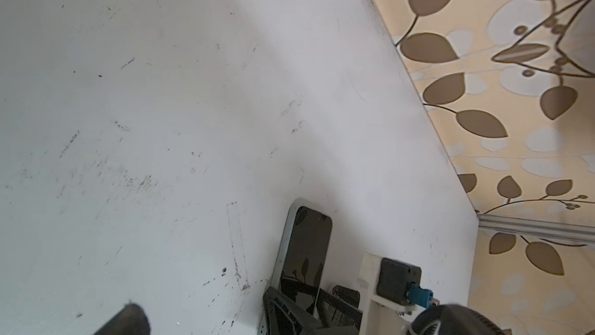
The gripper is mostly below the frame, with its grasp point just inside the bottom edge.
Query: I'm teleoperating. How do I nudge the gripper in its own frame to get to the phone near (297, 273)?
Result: 0.6 cm to the right; 17.8 cm down; 18.2 cm forward
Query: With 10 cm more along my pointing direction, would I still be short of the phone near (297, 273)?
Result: Yes
